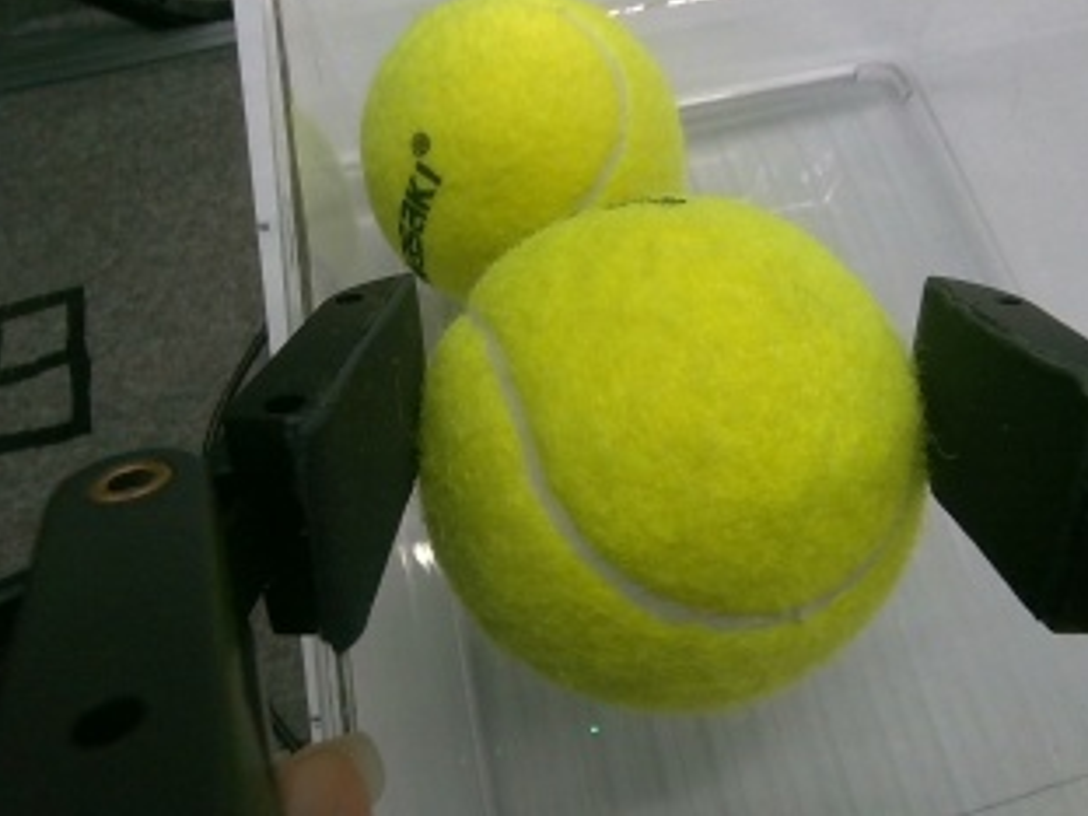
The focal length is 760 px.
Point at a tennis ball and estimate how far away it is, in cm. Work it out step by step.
Location: (519, 113)
Edges: (370, 191), (645, 54)
Span in pixels = √((645 - 370)² + (191 - 54)²) = 307 px
Actual span ≈ 6.1 cm
Distance from the camera = focal length · actual span / span in pixels = 760 · 6.1 / 307 = 15.1 cm
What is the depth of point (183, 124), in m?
1.088
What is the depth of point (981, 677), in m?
0.156
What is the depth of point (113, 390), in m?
0.930
